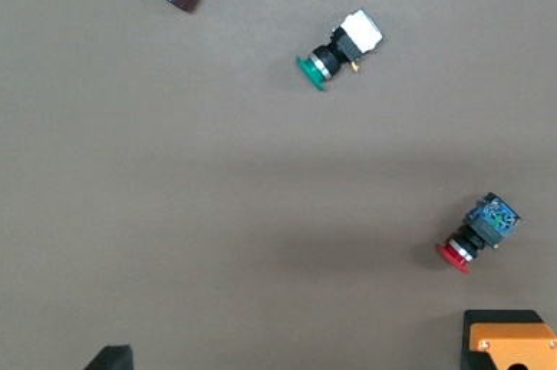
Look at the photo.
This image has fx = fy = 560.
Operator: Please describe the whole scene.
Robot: Two push-button style components, one with a green cap and one with a red cap, lie apart on a plain grey-brown surface. An orange and black object with screws is partly visible in the bottom right corner, and a black piece pokes in at the bottom left. A small part of another dark object shows at the top edge.
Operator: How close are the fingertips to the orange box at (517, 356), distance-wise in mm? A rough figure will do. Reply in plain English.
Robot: It measures 414 mm.
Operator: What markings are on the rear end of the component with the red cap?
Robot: It has an irregular pattern of blue, black and lighter patches.
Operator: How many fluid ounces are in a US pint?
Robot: There are 16 US fluid ounces in a US pint.
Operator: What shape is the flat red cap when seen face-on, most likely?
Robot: Round
